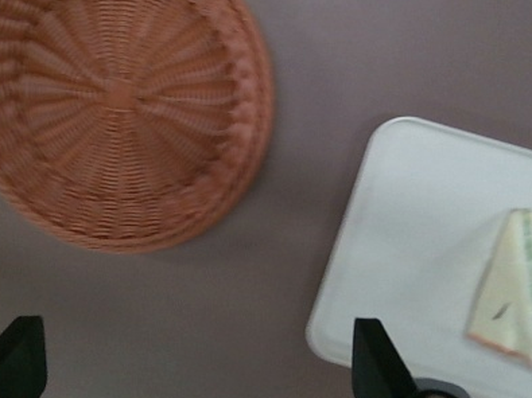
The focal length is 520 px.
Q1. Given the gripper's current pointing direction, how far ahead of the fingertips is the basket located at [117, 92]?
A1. The basket located at [117, 92] is 35.7 centimetres ahead.

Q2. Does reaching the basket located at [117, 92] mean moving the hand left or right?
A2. Going by the photo, left.

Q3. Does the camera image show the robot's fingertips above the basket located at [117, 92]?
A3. No.

